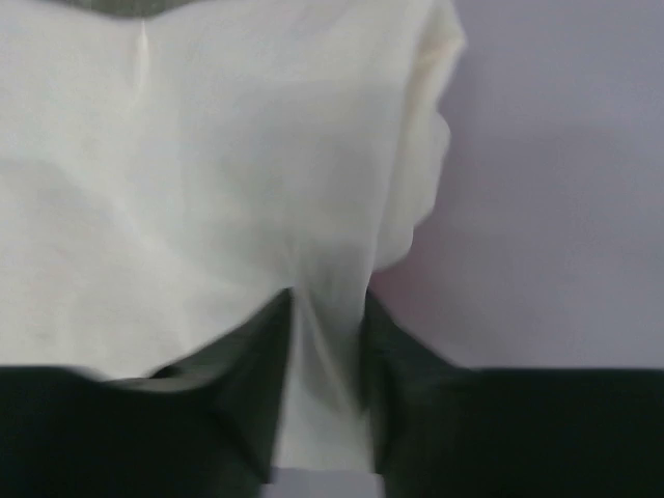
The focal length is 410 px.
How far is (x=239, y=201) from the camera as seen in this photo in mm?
160

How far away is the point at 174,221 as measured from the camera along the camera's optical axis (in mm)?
169

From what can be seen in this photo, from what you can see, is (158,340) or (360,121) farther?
(158,340)

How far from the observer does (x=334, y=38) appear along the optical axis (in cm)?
15.0

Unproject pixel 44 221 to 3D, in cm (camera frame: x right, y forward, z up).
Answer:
(-13.1, 17.8, 1.1)

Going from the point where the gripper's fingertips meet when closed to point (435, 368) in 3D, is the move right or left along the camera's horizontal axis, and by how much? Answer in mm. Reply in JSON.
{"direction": "right", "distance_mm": 23}

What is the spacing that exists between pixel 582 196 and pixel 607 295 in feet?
0.132

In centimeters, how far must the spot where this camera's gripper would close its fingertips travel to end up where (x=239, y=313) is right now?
3.9

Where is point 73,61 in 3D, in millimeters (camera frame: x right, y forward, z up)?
(-115, 175, 80)

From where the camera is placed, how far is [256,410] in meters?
0.082

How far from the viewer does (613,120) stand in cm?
15.5

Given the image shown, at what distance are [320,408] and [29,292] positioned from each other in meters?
0.142

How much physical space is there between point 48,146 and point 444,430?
20.6 cm

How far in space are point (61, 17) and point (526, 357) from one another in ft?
0.826

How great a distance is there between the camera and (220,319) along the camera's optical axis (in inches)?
6.50

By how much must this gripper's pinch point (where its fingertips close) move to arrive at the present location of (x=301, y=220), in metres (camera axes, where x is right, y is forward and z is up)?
(-0.009, 0.003, 0.028)

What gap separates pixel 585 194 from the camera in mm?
163

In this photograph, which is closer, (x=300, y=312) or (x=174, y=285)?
(x=300, y=312)

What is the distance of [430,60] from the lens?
145 millimetres

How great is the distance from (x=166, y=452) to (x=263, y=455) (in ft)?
0.144

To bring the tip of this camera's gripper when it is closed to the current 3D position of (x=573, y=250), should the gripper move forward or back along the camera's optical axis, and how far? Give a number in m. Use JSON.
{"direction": "forward", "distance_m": 0.019}

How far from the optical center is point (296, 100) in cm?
15.2

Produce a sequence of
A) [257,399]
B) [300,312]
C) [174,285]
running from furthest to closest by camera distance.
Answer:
[174,285], [300,312], [257,399]

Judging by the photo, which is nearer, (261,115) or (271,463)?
(271,463)

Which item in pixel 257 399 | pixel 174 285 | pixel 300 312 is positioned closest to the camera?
pixel 257 399

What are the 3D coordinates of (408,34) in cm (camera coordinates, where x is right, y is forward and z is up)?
(2.4, 14.3, 7.5)
